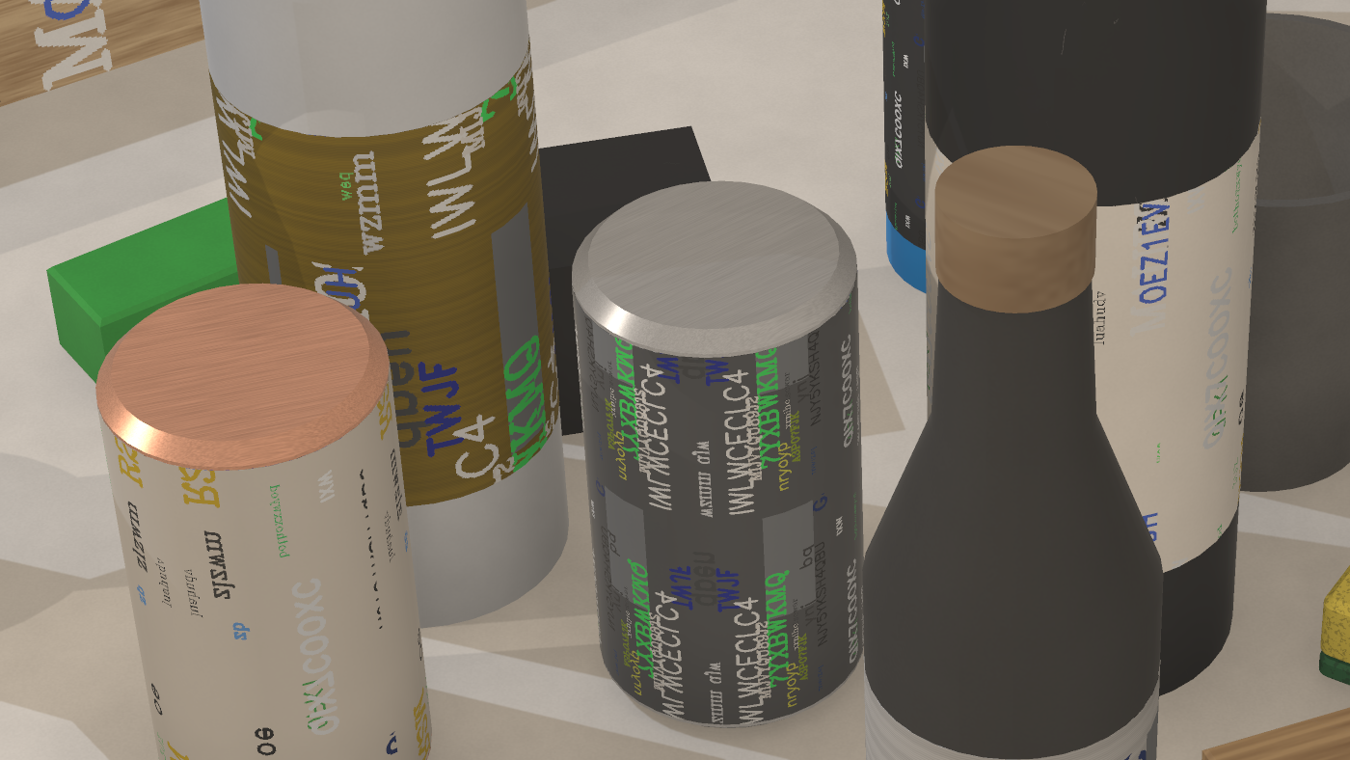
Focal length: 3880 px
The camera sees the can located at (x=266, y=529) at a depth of 86 cm.
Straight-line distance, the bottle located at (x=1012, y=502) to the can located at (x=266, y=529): 19 cm.
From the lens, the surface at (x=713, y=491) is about 89 cm away.
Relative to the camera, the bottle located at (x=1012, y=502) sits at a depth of 74 cm.
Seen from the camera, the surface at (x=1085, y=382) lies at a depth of 74 cm.
